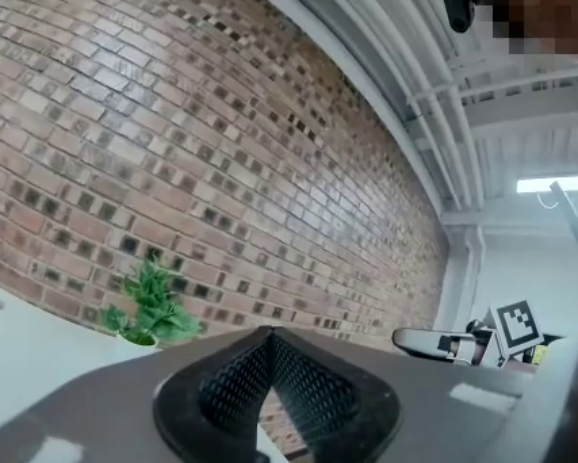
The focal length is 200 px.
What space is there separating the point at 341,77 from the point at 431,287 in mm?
2373

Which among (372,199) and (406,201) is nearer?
(372,199)

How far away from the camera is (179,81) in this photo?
544 mm

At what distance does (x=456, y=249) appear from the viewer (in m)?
2.689

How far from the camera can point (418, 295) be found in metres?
1.894

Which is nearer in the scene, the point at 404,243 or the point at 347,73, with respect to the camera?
the point at 347,73

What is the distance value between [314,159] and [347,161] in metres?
0.253

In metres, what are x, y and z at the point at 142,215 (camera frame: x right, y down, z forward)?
(-0.429, -0.047, 0.514)

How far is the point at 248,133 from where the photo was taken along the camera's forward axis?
0.716m

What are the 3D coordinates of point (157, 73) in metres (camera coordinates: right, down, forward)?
(-0.424, -0.532, 0.496)

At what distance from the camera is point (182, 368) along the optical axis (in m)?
0.062

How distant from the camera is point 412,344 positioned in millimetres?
228

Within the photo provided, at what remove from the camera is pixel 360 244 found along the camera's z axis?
45.97 inches

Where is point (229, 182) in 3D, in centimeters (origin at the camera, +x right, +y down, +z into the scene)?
(-20.6, -17.4, 68.0)

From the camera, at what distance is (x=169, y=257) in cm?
56.6

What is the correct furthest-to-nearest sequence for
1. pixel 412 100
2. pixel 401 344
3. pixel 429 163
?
pixel 429 163 → pixel 412 100 → pixel 401 344

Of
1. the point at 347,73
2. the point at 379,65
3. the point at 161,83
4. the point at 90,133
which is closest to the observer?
the point at 90,133

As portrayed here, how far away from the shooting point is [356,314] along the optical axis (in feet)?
3.886

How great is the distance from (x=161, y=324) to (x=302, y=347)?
20.01 inches

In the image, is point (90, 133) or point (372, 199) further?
point (372, 199)

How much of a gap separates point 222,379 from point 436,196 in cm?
276.3

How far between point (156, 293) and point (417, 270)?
6.877 ft

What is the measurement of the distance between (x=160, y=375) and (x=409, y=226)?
1901 millimetres
